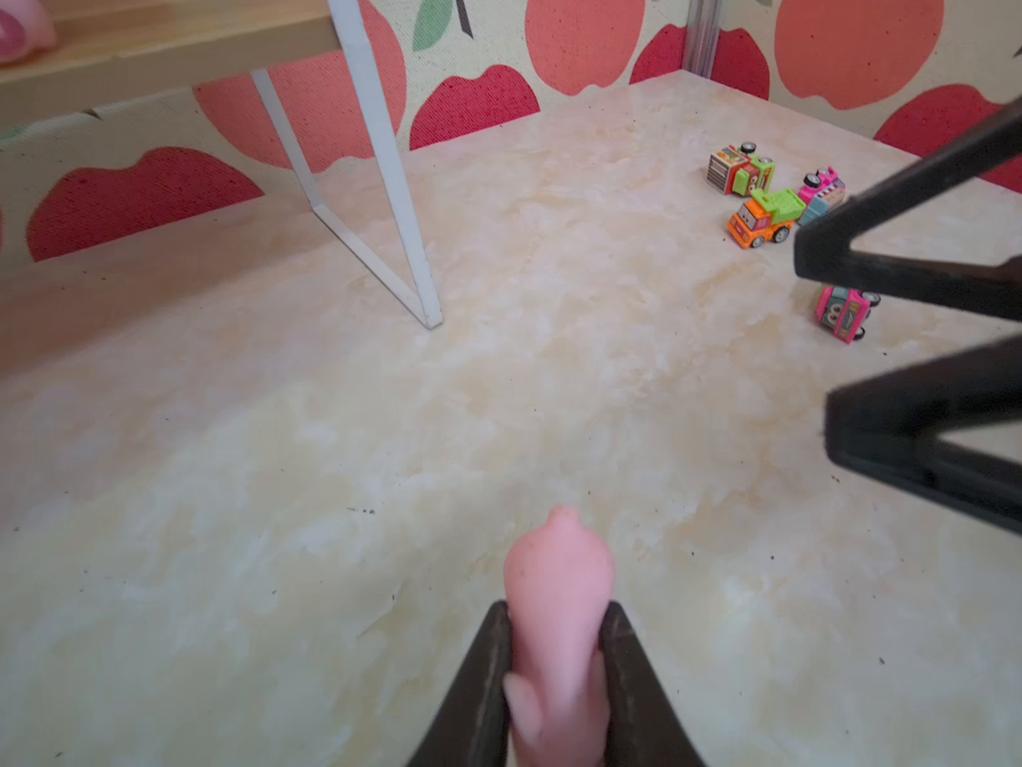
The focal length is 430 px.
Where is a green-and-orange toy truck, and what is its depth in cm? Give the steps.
Location: (766, 216)
Edge pixels: (743, 247), (789, 189)
Apparent size = √((789 − 743)² + (247 − 189)²) = 74 px
Actual size ≈ 5.7 cm
Depth = focal length × actual size ÷ apparent size = 430 × 5.7 ÷ 74 = 33.1 cm
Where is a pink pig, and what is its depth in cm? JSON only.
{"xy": [558, 563], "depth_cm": 8.8}
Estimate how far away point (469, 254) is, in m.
0.349
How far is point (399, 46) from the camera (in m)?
0.437
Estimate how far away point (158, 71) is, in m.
0.145
